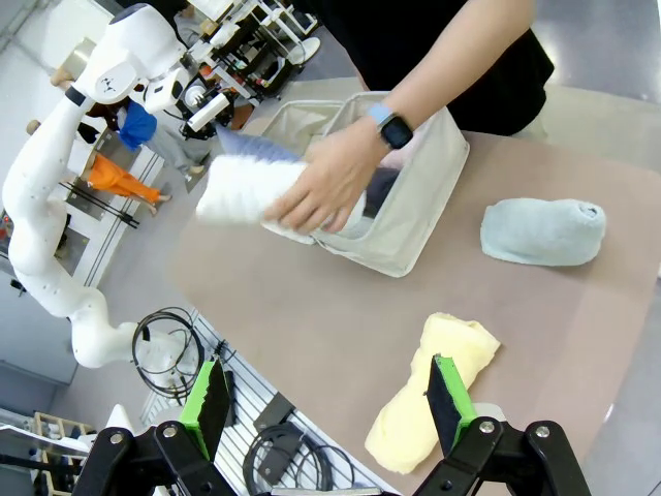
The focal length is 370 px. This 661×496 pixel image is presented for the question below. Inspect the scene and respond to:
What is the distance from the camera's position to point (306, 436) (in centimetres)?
74.8

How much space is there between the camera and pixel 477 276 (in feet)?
1.76

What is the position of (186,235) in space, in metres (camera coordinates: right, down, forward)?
(-0.455, -0.066, 1.117)

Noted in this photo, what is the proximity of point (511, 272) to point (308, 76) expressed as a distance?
9.656 ft

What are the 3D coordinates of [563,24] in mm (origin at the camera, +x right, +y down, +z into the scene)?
(1410, -1409, 1655)

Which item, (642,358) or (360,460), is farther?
(642,358)

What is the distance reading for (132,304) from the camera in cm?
316.5

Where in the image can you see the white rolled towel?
(246,189)

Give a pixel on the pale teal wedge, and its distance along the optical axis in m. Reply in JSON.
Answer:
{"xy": [542, 231], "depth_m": 0.378}

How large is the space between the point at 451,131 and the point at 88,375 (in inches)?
164.73

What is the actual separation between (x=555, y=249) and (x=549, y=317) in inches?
4.38

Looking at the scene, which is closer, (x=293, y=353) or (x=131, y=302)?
(x=293, y=353)

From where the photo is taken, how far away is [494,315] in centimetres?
49.9

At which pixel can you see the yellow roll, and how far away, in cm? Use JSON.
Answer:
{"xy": [406, 413], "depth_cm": 45.0}

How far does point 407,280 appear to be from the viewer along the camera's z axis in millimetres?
607

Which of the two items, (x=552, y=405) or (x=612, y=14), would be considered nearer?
(x=552, y=405)

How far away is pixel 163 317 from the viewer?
1005 mm

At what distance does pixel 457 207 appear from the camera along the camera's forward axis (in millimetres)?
606

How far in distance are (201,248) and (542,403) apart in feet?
3.02

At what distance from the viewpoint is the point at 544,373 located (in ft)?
1.39
